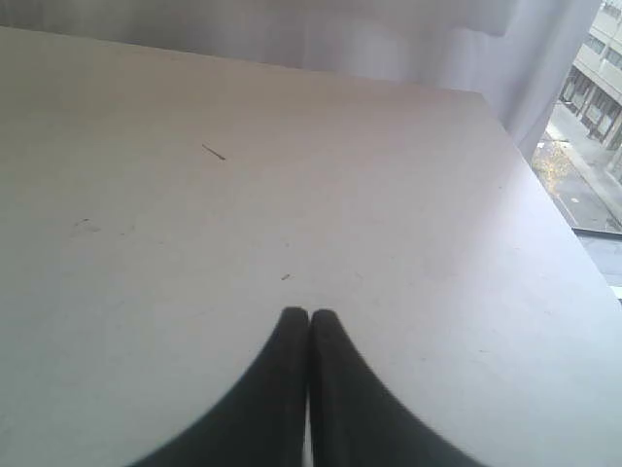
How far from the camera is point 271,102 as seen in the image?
0.548 meters

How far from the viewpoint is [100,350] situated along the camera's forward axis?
0.249 metres

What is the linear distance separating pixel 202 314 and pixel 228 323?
0.65 inches

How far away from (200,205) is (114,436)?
18.5 centimetres

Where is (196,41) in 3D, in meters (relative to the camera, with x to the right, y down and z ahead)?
(-0.160, -0.240, 0.681)

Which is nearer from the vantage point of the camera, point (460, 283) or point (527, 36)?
point (460, 283)

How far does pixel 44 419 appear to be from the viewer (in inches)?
8.47

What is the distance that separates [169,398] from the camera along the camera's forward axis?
0.755ft

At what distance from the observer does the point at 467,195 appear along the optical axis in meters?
0.423

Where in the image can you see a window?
(598, 146)

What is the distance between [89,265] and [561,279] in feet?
1.030

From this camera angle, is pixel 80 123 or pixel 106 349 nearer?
pixel 106 349

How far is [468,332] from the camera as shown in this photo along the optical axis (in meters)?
0.286

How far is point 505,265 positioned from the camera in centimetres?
34.4

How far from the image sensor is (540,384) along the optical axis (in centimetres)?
25.9

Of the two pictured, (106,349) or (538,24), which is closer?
(106,349)

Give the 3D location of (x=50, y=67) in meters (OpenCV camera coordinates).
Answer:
(-0.296, -0.163, 0.550)

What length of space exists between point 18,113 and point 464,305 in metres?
0.428
